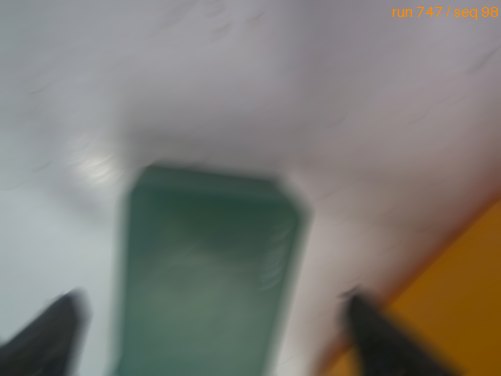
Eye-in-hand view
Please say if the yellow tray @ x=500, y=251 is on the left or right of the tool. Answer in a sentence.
To line up with the yellow tray @ x=500, y=251, the gripper must shift right.
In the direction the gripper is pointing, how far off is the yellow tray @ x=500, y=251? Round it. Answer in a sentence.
The axial distance from the jaws to the yellow tray @ x=500, y=251 is 2 centimetres.
